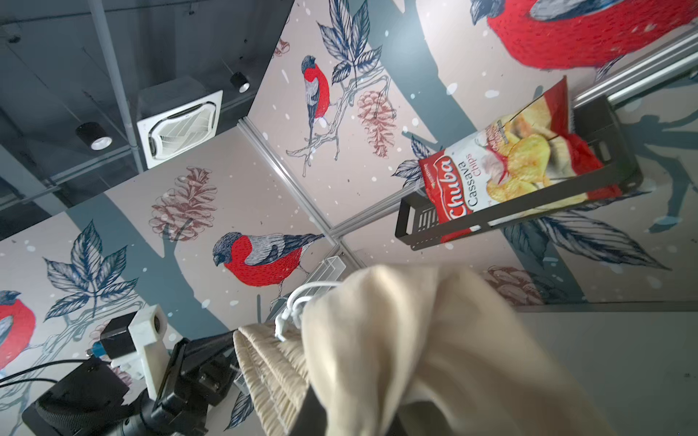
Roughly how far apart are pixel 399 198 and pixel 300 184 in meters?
0.442

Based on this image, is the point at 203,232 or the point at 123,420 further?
the point at 203,232

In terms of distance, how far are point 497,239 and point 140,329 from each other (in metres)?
0.716

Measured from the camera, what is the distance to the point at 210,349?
0.301 metres

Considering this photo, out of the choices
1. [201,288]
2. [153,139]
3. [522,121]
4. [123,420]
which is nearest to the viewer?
[123,420]

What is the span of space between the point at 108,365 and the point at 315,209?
0.733 meters

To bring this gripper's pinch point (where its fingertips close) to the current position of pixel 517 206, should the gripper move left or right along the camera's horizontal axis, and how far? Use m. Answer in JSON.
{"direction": "right", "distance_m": 0.271}

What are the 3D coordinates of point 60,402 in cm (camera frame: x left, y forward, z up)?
(29.8, 25.3, -18.2)

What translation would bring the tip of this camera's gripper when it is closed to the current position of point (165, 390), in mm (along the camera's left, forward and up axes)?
(199, 173, -130)

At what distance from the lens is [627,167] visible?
305 millimetres

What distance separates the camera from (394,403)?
0.238 feet

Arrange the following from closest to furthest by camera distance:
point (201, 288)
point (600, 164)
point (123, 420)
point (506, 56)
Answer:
point (123, 420) → point (600, 164) → point (506, 56) → point (201, 288)

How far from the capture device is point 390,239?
2.822ft

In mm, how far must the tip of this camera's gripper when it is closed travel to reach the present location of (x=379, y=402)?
24

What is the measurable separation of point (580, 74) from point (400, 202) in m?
0.393

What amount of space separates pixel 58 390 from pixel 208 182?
2.092ft

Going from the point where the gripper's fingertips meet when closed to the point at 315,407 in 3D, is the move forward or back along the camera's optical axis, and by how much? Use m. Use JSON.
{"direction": "back", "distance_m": 0.028}

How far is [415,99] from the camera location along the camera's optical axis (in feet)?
1.849

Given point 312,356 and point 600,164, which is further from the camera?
point 600,164

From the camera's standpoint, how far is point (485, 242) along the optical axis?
658 mm

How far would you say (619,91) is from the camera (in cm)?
35.5

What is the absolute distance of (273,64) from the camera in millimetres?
731

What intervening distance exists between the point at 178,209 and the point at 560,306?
1.077 metres

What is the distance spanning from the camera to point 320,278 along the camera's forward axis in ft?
2.873

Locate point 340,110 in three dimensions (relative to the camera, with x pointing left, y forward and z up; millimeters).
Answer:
(21, 692, 275)

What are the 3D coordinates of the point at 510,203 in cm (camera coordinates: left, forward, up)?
(-26.2, 39.5, 1.7)

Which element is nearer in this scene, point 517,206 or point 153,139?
point 517,206
